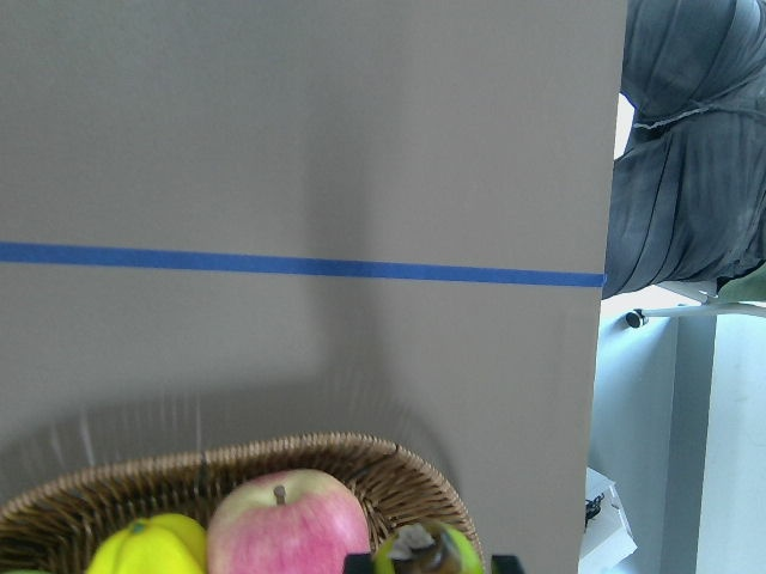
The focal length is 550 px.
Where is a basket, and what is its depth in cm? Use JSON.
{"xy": [54, 525], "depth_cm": 27.5}
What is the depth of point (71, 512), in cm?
27.5
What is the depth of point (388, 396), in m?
0.360
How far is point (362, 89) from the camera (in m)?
0.336
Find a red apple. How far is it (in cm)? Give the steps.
Pixel: (291, 520)
Endpoints: (211, 521), (366, 521)
Size in pixels = 366 − 211 = 155 px
True size ≈ 7.7 cm
Distance from the camera = focal length × true size ÷ size in pixels = 550 × 7.7 ÷ 155 = 27.3 cm
